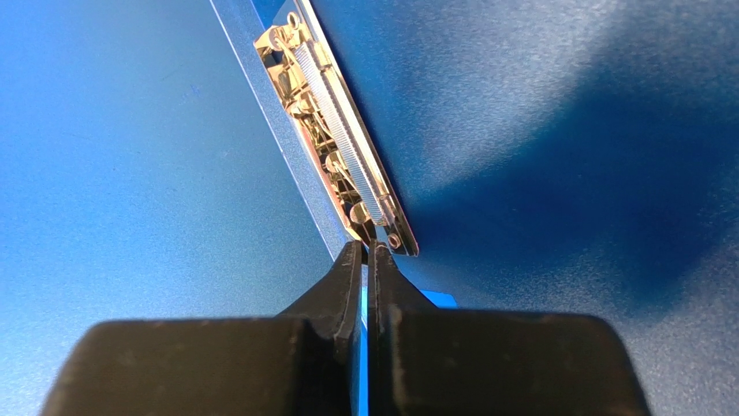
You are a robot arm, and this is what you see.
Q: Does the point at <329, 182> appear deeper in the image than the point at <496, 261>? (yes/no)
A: yes
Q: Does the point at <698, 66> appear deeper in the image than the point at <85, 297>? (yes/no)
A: no
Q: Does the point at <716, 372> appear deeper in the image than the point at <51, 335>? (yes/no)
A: no
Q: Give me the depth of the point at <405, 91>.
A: around 0.110 m
